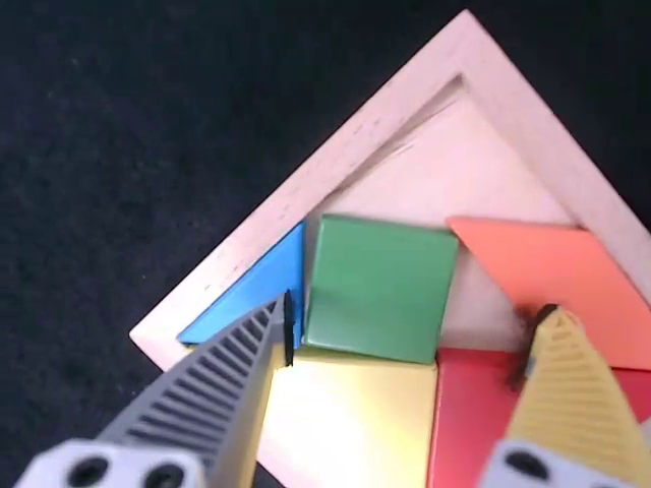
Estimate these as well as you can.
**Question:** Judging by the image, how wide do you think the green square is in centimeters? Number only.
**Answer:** 3.5

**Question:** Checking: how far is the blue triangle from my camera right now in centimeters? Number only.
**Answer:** 12.3

